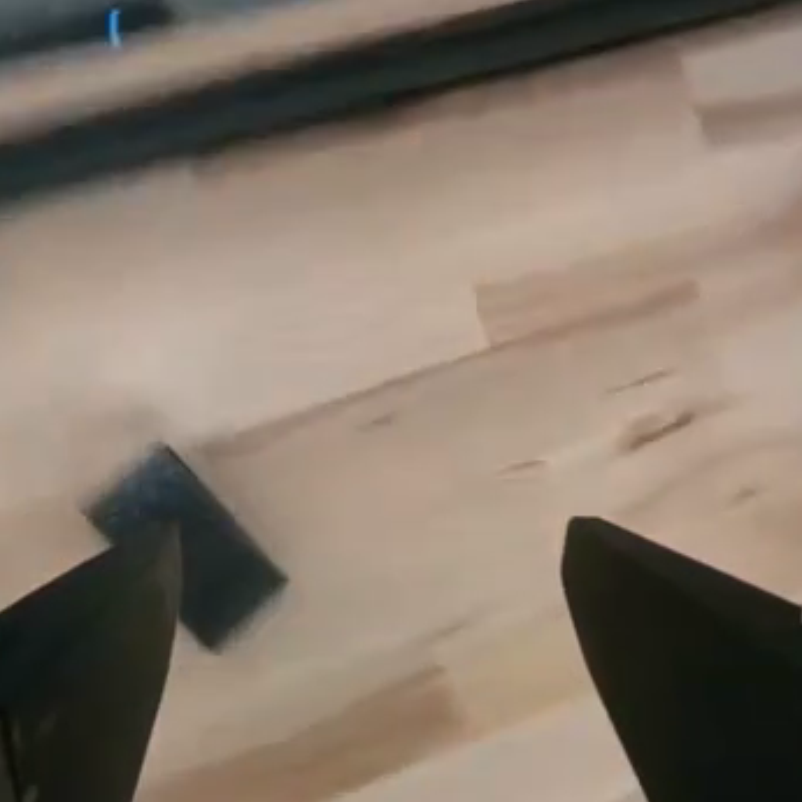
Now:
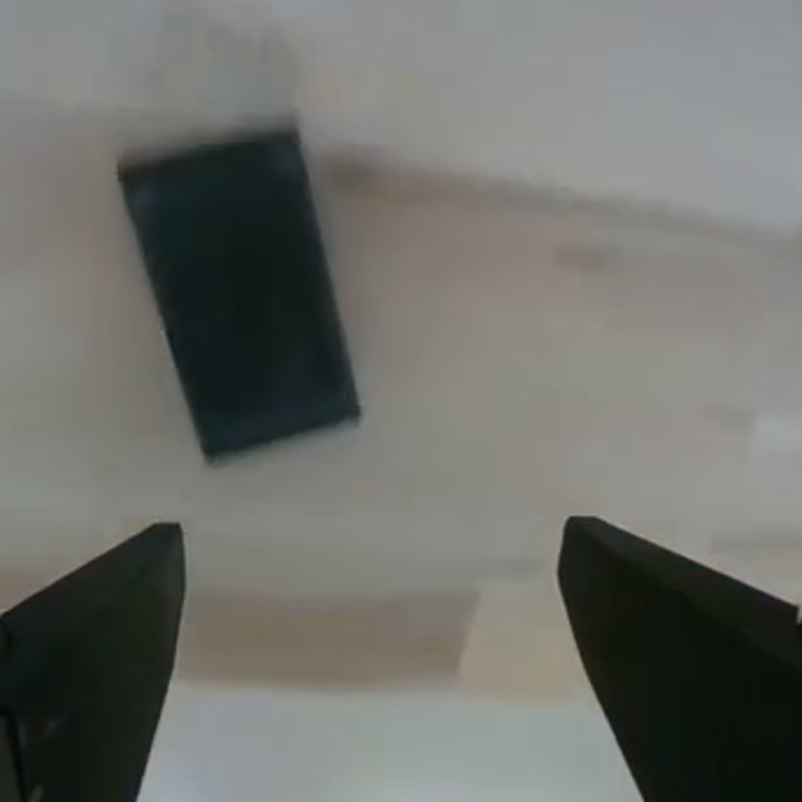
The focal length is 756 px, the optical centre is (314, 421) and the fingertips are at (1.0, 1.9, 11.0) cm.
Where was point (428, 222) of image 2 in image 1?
[272, 452]
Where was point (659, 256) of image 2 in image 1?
[417, 401]
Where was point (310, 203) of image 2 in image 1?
[197, 479]
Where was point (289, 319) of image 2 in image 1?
[213, 546]
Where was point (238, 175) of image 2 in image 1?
[149, 483]
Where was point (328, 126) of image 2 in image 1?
[187, 430]
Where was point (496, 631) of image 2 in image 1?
[470, 680]
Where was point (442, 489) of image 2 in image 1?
[371, 601]
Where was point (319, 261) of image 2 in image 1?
[219, 508]
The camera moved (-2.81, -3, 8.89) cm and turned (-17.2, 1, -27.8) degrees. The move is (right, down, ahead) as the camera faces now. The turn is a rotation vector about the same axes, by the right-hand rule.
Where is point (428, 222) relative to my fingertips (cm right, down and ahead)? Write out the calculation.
Match in image 1: (272, 452)
Lens distortion: small
Without the rotation = (272, 452) rotated by (17.2, -1, 27.8) degrees = (303, 202)
Shift in x = 303 - 428 = -125 px
Pixels from centre = 303 - 314 = -11 px
Depth = (focal length · move right - pixels from centre · move ahead) / shift = (756 · (-2.81) - (-11) · 8.89) / (-125) = (-2124.36 - (-97.79)) / (-125) = -2026.57 / (-125) = 16.2 cm
Right of the camera = (x - centre x) · depth / focal length = (428 - 314) · 16.2 / 756 = 2.4 cm
Down from the camera = (y - centre y) · depth / focal length = (222 - 421) · 16.2 / 756 = -4.3 cm
Offset = (right, down, depth) - fingertips = (2.4, -4.3, 16.2) - (1.0, 1.9, 11.0) = (1.4, -6.2, 5.2) cm
Is that point where the fingertips would close? no
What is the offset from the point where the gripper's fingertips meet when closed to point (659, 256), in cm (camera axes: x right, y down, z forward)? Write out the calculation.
Match in image 1: (417, 401)
Lens distortion: small
Without the rotation = (417, 401) rotated by (17.2, -1, 27.8) degrees = (461, 226)
Shift in x = 461 - 659 = -198 px
Pixels from centre = 461 - 314 = 147 px
Depth = (focal length · move right - pixels from centre · move ahead) / shift = (756 · (-2.81) - 147 · 8.89) / (-198) = (-2124.36 - 1306.83) / (-198) = -3431.19 / (-198) = 17.3 cm
Right of the camera = (x - centre x) · depth / focal length = (659 - 314) · 17.3 / 756 = 7.9 cm
Down from the camera = (y - centre y) · depth / focal length = (256 - 421) · 17.3 / 756 = -3.8 cm
Offset = (right, down, depth) - fingertips = (7.9, -3.8, 17.3) - (1.0, 1.9, 11.0) = (6.9, -5.7, 6.3) cm
Is that point where the fingertips would close? no
